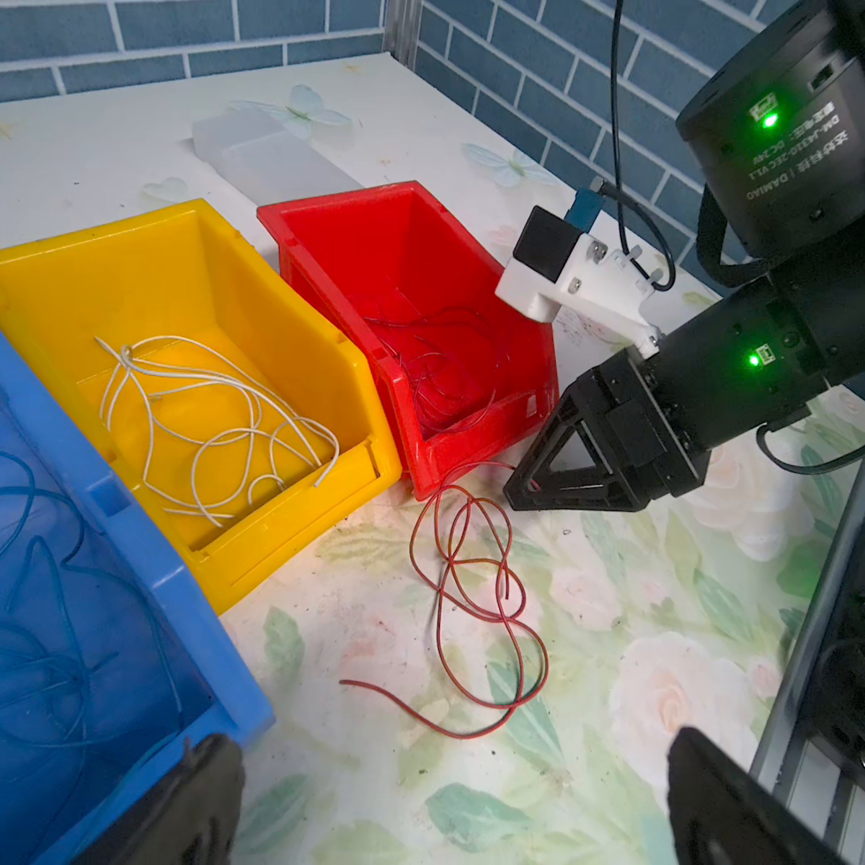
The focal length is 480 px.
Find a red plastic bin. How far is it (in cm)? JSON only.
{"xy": [388, 265], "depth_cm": 35.5}
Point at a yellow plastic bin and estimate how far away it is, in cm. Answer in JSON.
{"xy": [152, 274], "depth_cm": 26.8}
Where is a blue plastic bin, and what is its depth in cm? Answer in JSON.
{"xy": [3, 646], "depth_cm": 20.6}
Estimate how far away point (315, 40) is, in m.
0.58
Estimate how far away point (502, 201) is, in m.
0.50
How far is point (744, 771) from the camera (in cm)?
7.6
